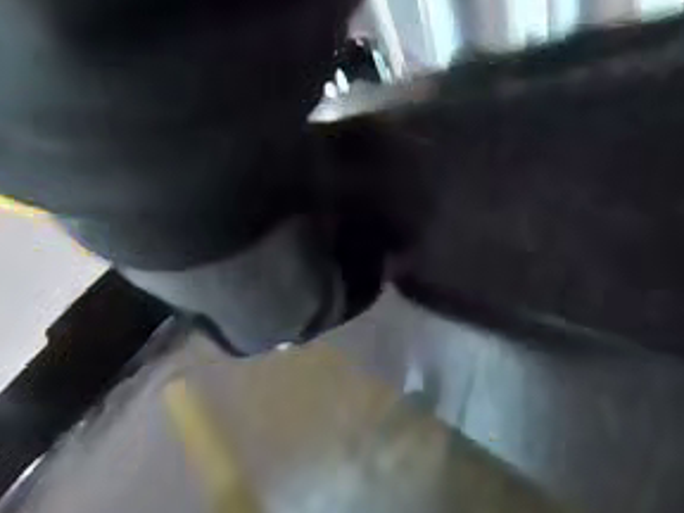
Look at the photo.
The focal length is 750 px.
How do the point at (217, 98) and the point at (340, 172) compare, which is closer to the camera? -> the point at (217, 98)
Camera-to-point at (654, 138) range? -> 7.4 centimetres
Find the distance between the point at (231, 314) and the camera. -> 10.1 centimetres
What's the z-distance of the point at (530, 262) from the camera? -> 8.8 centimetres
Can you tell how far the point at (649, 34) is from the camera? -> 7.6 centimetres
I'd like the distance from the camera to the point at (48, 53). -> 6.4 centimetres
